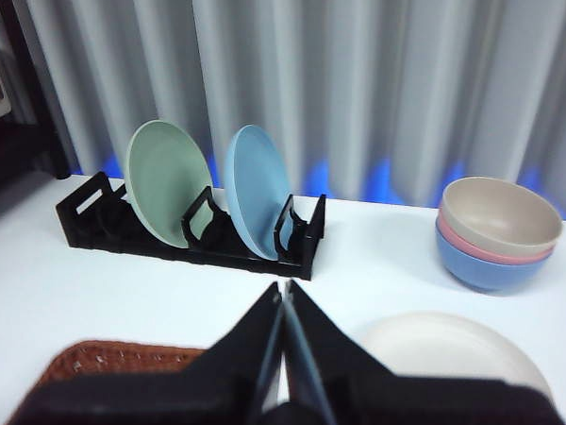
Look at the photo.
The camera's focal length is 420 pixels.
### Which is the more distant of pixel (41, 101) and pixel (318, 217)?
Pixel (41, 101)

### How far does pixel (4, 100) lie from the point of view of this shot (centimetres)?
78.6cm

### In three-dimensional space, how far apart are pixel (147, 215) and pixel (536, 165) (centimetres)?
62.4cm

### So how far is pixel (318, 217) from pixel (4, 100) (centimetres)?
62.8cm

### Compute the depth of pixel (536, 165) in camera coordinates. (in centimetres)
70.8cm

